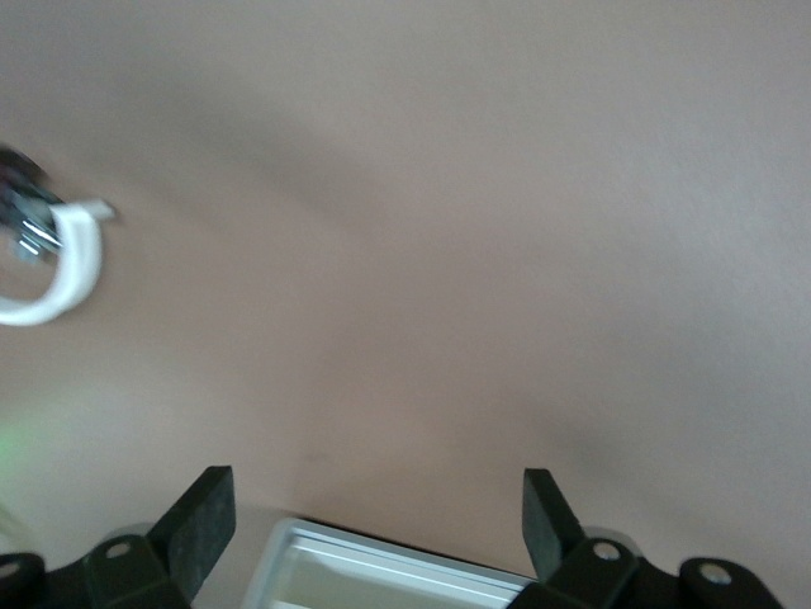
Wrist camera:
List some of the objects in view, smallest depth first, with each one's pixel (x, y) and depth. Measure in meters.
1. white tape roll: [79, 265], 0.375 m
2. clear plastic container: [304, 565], 0.453 m

